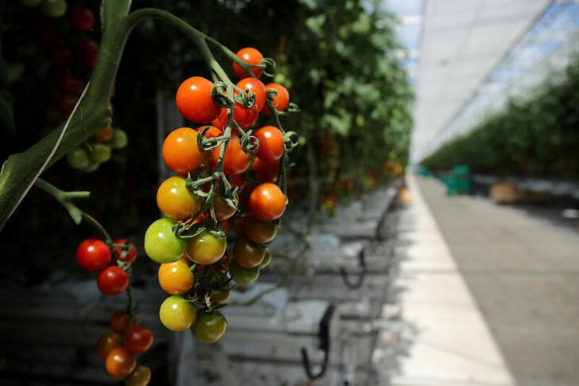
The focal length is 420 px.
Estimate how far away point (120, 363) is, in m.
0.457
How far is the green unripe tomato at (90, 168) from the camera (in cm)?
57.7
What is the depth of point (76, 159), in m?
0.556
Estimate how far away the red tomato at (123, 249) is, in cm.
51.1
